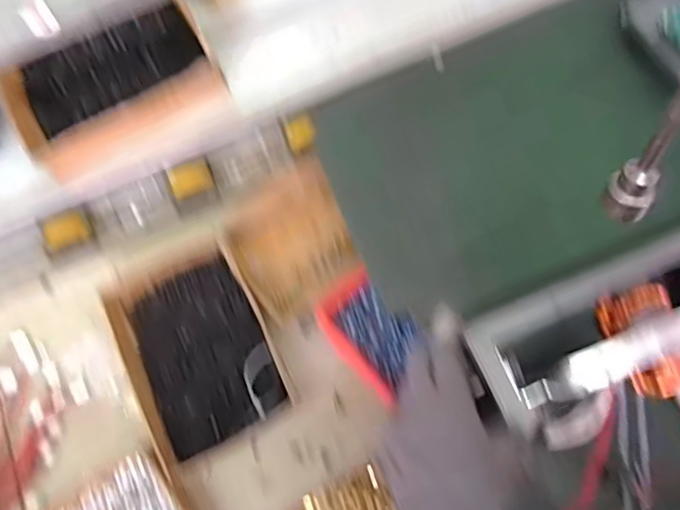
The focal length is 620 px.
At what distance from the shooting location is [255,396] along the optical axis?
0.685 m

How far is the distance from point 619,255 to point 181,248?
495mm

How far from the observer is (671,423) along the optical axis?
578 mm

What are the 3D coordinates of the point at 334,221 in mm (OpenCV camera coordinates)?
(-6, -42, 742)

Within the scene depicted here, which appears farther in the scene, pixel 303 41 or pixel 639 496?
pixel 303 41

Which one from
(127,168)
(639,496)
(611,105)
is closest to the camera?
(639,496)

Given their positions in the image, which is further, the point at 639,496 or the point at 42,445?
the point at 42,445

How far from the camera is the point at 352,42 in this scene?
721mm

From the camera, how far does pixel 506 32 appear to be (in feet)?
2.209

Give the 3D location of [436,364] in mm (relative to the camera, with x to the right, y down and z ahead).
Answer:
(66, 72, 422)

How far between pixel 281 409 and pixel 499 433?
0.327 metres

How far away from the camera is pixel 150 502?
67.6 centimetres

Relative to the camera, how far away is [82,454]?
2.327 feet

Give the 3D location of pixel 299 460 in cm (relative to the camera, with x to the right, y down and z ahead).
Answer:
(-4.1, 21.6, 68.3)

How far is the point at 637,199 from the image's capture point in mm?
324

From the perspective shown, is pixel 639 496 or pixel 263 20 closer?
pixel 639 496

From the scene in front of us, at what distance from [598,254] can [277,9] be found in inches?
19.01

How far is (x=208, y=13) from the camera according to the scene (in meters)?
0.726

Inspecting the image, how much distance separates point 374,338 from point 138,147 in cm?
34.9

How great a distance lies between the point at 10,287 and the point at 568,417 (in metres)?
0.641

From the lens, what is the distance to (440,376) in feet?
1.369

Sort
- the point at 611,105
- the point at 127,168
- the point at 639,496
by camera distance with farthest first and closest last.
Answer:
1. the point at 127,168
2. the point at 611,105
3. the point at 639,496

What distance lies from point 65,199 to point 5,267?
0.117 m
